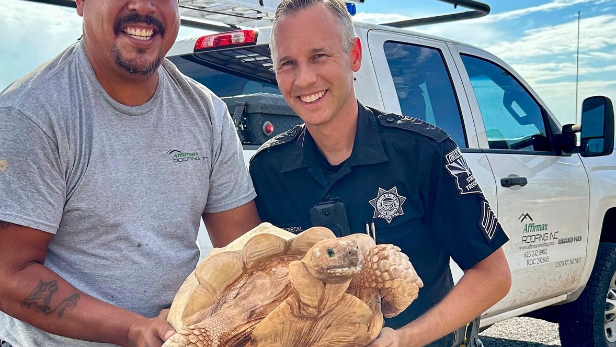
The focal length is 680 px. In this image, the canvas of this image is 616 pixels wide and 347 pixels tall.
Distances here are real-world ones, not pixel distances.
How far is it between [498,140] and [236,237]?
106 inches

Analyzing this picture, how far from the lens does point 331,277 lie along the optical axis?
140 centimetres

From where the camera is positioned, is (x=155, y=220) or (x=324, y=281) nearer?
(x=324, y=281)

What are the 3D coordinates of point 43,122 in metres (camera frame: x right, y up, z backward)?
(-0.67, 0.13, -1.67)

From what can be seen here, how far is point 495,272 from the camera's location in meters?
2.11

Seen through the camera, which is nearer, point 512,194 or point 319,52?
point 319,52

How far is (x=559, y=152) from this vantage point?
468 cm

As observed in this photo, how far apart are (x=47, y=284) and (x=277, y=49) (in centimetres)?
101

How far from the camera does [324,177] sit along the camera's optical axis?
2187 mm

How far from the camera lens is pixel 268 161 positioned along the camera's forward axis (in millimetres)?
2287

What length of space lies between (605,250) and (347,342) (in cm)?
407

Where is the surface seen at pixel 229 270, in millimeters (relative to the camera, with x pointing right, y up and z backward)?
(-185, -229, -1596)

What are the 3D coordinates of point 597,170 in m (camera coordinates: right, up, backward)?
(2.08, 0.02, -5.02)

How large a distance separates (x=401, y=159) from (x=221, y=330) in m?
0.89

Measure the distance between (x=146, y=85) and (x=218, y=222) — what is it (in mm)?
483

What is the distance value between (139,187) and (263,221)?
1.65ft

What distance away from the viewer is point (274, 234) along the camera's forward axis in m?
1.63

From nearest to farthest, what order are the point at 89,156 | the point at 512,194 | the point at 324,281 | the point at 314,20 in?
1. the point at 324,281
2. the point at 89,156
3. the point at 314,20
4. the point at 512,194

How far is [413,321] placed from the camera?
6.38ft

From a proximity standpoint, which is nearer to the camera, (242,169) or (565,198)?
(242,169)

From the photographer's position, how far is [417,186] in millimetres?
2142

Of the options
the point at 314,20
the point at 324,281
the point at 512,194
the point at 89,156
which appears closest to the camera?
the point at 324,281

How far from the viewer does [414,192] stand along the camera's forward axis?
2140 millimetres
